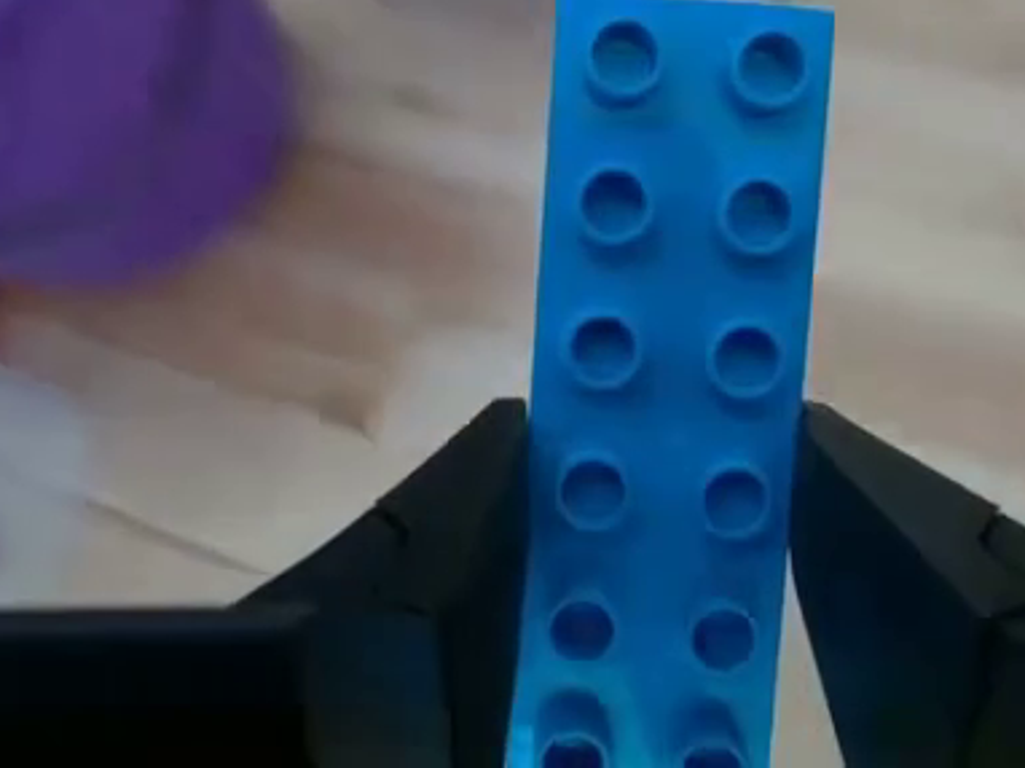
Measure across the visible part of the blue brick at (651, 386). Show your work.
True size: about 2.9 cm
Endpoints: (534, 377), (799, 398)
Size in the image = sqrt((799 - 534)^2 + (398 - 377)^2) = 266 px
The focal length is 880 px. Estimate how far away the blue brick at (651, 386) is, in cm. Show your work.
Distance = focal length * true size / size in the image = 880 * 2.9 / 266 = 9.6 cm
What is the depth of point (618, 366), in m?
0.097
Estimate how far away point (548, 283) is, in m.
0.097
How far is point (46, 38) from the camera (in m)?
0.152
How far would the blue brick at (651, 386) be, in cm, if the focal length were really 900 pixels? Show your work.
Distance = focal length * true size / size in the image = 900 * 2.9 / 266 = 9.8 cm
